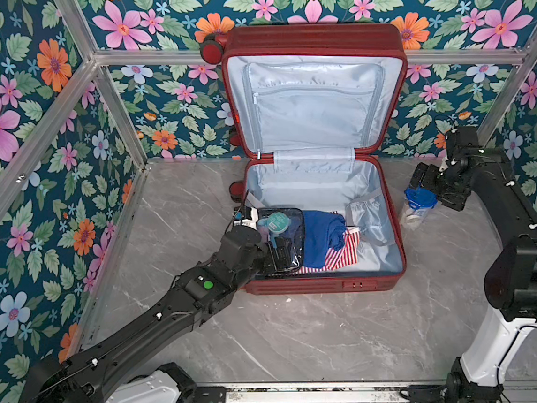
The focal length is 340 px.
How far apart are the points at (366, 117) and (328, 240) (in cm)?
35.4
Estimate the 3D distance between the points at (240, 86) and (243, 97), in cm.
3.9
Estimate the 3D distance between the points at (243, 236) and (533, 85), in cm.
91.3
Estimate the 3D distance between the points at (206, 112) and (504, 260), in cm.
90.7
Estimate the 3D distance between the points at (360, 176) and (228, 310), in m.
0.58
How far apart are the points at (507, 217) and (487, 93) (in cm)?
65.7
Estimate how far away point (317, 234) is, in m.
0.95
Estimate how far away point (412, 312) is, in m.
0.89
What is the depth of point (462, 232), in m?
1.04
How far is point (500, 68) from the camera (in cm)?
98.6
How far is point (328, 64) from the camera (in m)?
0.77
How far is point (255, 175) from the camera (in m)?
1.09
